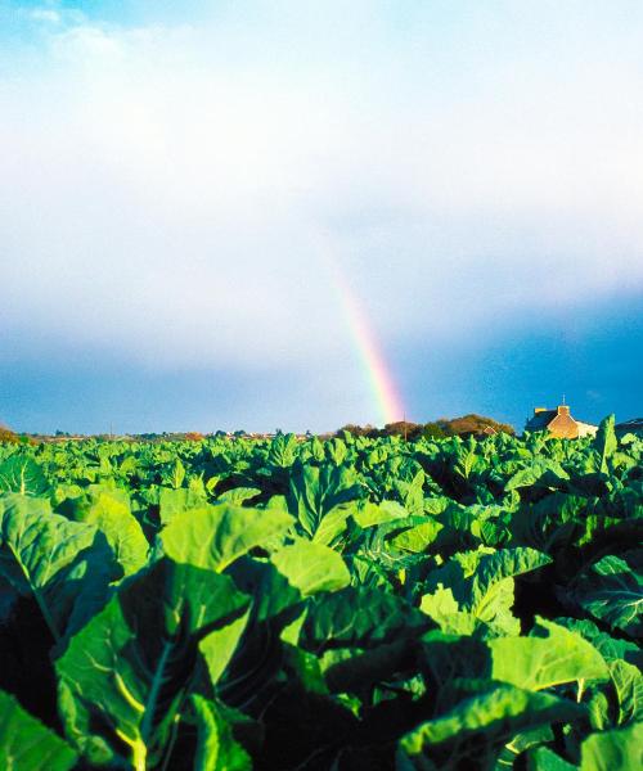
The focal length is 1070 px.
Q: Looking at this photo, what's the depth of the large green leaf @ [485, 725] in feet? Roughly is fine. Don't use digits.
A: Six feet
Q: Quick one: depth of the green leaf @ [140, 662] in feet? Roughly is fine. Don't use digits.
A: Six feet
Q: Distance of the large green leaf @ [485, 725] relative to the green leaf @ [140, 662] in feet? Roughly is fine. Don't use digits.
A: Two feet
